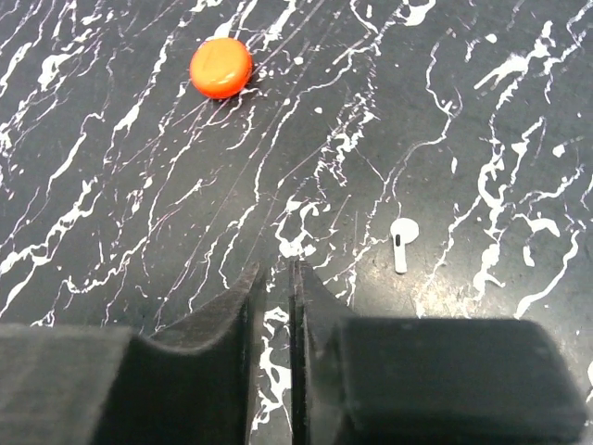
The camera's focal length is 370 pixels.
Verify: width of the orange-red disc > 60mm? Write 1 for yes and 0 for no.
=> 0
